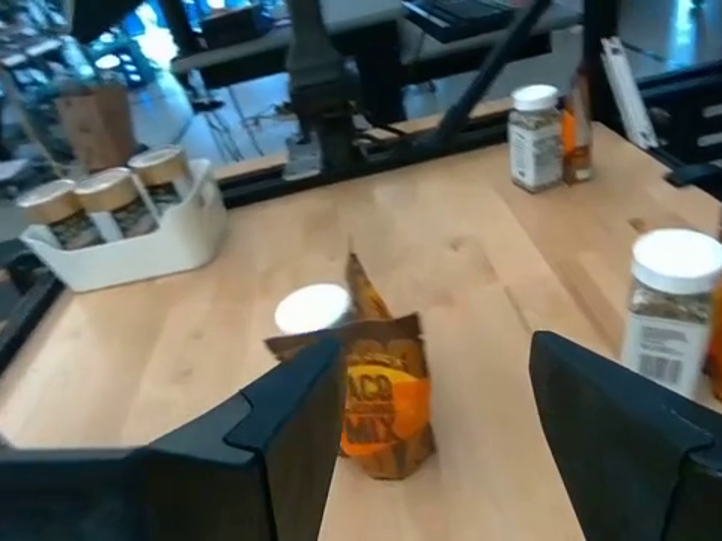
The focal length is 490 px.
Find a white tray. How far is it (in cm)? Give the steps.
Pixel: (176, 248)
Endpoints: (53, 271), (221, 203)
Span in pixels = sqrt((221 - 53)^2 + (271 - 203)^2) = 181 px
Real span ≈ 20.0 cm
Distance from the camera = focal length * real span / span in pixels = 490 * 20.0 / 181 = 54.1 cm
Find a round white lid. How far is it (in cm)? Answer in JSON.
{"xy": [682, 257], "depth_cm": 25.4}
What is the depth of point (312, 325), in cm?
27.0
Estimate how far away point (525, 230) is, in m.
0.49
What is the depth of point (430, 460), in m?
0.31
